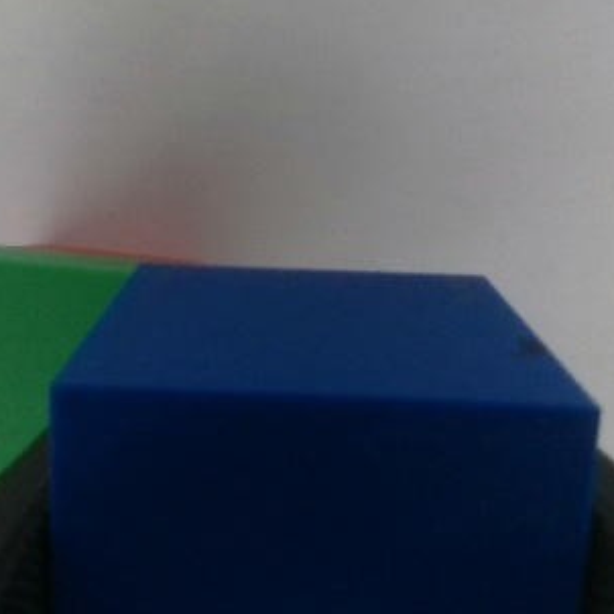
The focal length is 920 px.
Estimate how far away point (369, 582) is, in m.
0.09
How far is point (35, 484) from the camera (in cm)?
9.7
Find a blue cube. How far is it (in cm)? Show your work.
Location: (324, 423)
Edges: (51, 439), (594, 439)
Size in pixels = 594 - 51 = 543 px
Actual size ≈ 5.4 cm
Distance from the camera = focal length · actual size / size in pixels = 920 · 5.4 / 543 = 9.1 cm
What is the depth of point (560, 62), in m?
0.28
